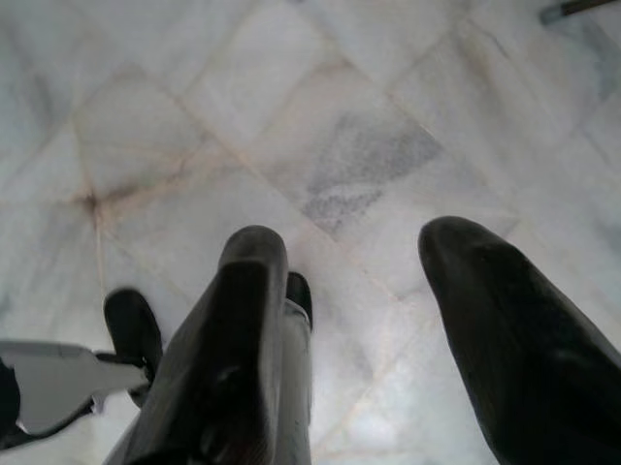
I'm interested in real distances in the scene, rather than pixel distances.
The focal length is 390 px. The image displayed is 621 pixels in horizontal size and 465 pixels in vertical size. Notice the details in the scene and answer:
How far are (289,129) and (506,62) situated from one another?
39.4cm

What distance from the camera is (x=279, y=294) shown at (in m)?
0.080

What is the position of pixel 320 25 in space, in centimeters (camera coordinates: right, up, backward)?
(1.5, 34.7, -66.6)

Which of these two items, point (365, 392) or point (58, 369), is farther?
point (365, 392)

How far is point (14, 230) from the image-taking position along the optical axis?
2.082 ft

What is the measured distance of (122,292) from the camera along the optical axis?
0.630 metres

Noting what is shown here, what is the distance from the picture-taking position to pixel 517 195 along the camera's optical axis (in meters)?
0.662

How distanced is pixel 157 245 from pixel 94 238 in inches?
4.09

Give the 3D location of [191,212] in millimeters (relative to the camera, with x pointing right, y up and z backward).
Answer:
(-196, 26, -640)

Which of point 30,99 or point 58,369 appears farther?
point 30,99

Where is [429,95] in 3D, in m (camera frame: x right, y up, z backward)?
(0.200, 0.227, -0.665)

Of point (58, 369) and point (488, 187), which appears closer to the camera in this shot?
point (58, 369)

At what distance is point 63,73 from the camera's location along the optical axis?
0.648m

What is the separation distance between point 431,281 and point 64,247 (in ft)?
2.266

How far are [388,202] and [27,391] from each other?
1.706 ft

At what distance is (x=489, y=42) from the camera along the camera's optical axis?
676 millimetres

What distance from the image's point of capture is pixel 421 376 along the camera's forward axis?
0.637 meters

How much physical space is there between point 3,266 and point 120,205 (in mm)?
212

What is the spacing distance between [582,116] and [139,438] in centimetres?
82.0

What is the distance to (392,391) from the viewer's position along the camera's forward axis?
0.634 m

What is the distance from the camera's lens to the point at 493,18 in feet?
2.227
